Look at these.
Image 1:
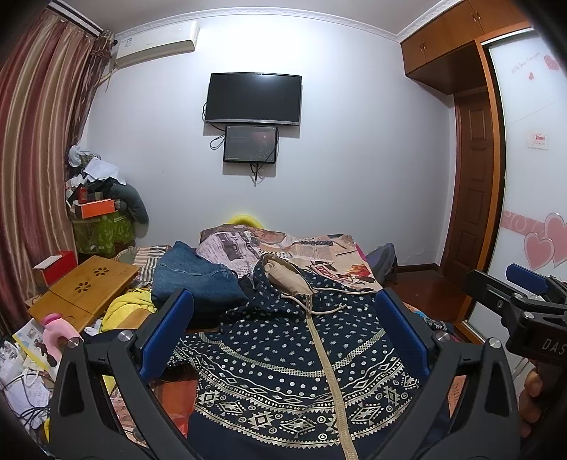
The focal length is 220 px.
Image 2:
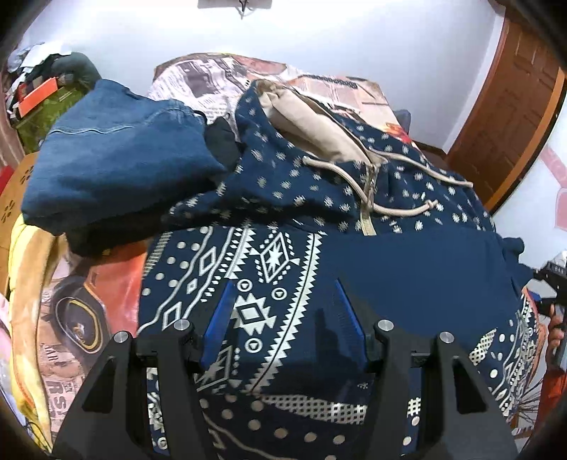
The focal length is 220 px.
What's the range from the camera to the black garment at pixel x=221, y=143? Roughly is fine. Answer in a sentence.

The black garment at pixel x=221, y=143 is at a depth of 0.3 meters.

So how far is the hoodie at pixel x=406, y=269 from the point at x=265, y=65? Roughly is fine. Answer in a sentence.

The point at x=265, y=65 lies at a distance from the hoodie at pixel x=406, y=269 of about 0.7 meters.

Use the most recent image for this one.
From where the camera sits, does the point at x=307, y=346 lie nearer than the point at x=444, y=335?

no

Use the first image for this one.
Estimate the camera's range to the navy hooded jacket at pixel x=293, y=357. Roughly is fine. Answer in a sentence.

By my estimate, the navy hooded jacket at pixel x=293, y=357 is 0.4 meters from the camera.

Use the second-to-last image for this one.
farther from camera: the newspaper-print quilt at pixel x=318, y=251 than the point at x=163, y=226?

no

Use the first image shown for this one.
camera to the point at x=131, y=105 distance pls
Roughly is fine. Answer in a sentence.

Looking through the camera, the point at x=131, y=105 is about 1.4 meters away.

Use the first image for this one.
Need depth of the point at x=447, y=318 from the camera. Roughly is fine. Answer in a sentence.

In camera coordinates, the point at x=447, y=318 has a depth of 1.2 meters.

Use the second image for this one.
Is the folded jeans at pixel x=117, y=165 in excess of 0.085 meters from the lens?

yes

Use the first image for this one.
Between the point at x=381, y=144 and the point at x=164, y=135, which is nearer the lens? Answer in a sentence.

Of the point at x=164, y=135 and the point at x=381, y=144, the shallower in depth is the point at x=164, y=135.

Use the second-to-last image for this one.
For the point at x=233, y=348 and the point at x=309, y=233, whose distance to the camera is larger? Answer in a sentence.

Of the point at x=233, y=348 and the point at x=309, y=233, the one farther from the camera is the point at x=309, y=233.

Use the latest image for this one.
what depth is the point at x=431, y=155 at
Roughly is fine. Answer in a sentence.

The point at x=431, y=155 sits 1.7 meters from the camera.

